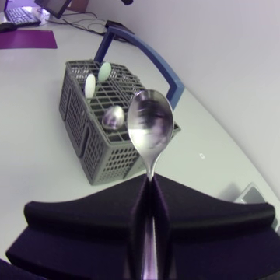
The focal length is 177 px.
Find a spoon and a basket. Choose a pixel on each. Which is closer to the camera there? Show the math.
Spoon: pixel (149, 127), depth ≈ 10.8 cm
Basket: pixel (105, 124), depth ≈ 22.5 cm
Comparison: 10.8 < 22.5
Closer: spoon
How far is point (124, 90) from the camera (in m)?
0.317
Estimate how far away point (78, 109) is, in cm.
27.8
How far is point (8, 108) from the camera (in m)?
0.295
